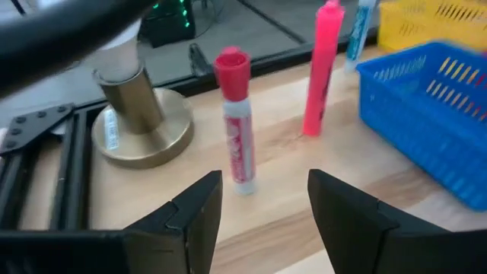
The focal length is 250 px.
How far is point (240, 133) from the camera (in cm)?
15.5
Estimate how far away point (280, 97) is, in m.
0.297
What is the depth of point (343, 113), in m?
0.267
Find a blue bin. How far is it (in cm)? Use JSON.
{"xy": [427, 111], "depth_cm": 17.8}
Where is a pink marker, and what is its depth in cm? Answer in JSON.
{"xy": [330, 14], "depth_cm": 16.7}
